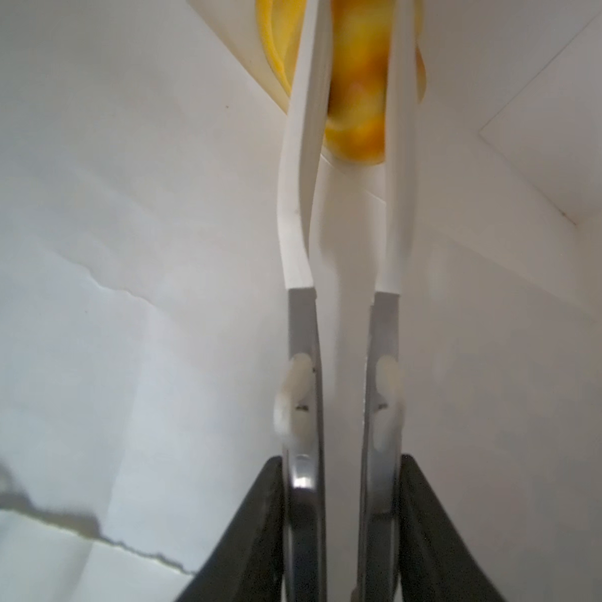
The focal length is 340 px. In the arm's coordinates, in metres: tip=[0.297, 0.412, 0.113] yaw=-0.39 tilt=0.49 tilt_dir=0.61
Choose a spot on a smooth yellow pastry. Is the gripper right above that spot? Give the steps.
Smooth yellow pastry: at (351, 103)
Spot straight below the gripper: (337, 481)
Error right in the picture ≈ 0.023 m
Error up in the picture ≈ 0.121 m
Picture right, in the arm's axes = (cos(yaw), sin(yaw)) = (cos(-0.39), sin(-0.39)) = (0.925, -0.380)
Picture up, in the arm's axes = (-sin(yaw), cos(yaw)) = (0.380, 0.925)
Move = error right * picture right + error up * picture up = 0.023 * (0.925, -0.380) + 0.121 * (0.380, 0.925) = (0.067, 0.103) m
New position = tip + move = (0.297, 0.412) + (0.067, 0.103) = (0.364, 0.515) m
Distance to move = sqrt(0.067^2 + 0.103^2) = 0.123 m
Lined up (within 0.02 m)? 0.123 >= 0.02, so no
